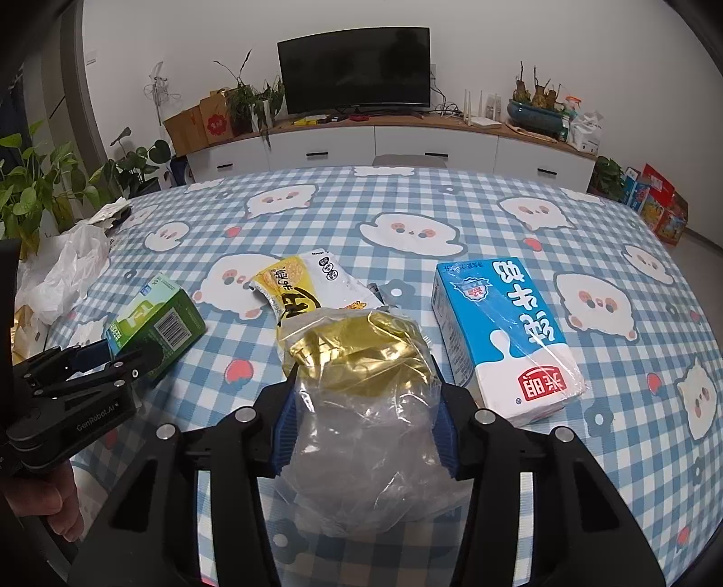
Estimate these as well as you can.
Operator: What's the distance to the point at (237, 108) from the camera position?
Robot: About 1.062 meters.
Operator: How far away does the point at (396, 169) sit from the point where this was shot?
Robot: About 0.393 meters.
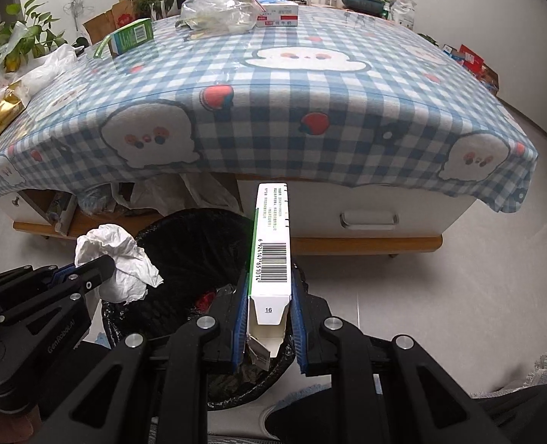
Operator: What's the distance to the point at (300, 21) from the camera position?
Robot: About 0.301 meters.
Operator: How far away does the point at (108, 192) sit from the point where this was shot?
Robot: About 0.404 meters.
